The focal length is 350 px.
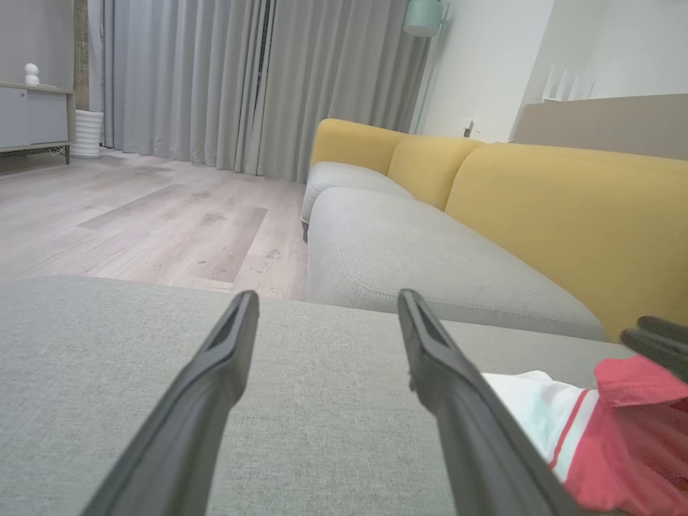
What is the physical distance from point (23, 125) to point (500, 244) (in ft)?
8.313

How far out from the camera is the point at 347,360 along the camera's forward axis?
32.1 centimetres

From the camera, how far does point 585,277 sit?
841mm

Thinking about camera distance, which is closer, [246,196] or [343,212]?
[343,212]

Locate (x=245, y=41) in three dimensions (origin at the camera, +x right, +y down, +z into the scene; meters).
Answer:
(-0.880, -1.941, 3.141)

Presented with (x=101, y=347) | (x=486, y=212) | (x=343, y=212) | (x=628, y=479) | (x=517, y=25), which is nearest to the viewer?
(x=628, y=479)

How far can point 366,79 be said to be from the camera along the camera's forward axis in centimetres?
335.9

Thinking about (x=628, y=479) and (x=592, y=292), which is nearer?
(x=628, y=479)

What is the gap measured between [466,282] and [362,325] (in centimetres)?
36.9

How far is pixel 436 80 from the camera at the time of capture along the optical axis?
302.2 centimetres

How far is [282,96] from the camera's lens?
3324mm

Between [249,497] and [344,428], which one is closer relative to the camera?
[249,497]

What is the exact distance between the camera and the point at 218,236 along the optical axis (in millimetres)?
1646

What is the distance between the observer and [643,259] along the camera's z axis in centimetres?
72.0

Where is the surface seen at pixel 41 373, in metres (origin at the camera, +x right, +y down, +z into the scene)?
(-0.220, 0.084, 0.234)

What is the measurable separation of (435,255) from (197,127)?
324.0 cm

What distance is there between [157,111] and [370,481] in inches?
149.90

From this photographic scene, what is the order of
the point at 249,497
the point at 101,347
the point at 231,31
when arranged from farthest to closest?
1. the point at 231,31
2. the point at 101,347
3. the point at 249,497

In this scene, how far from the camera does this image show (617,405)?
0.244 m

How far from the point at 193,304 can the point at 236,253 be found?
1.178 meters

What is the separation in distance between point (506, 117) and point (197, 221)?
5.546ft

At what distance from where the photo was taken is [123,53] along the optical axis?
3028mm

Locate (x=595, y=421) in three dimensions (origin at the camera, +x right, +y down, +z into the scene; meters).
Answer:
(0.186, 0.120, 0.256)
